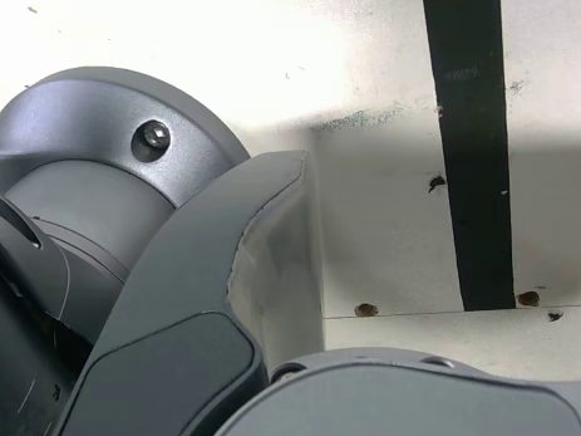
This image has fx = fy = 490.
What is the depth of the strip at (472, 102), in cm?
14.4
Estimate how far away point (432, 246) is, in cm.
18.3
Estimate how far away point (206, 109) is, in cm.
16.3
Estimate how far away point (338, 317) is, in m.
0.21
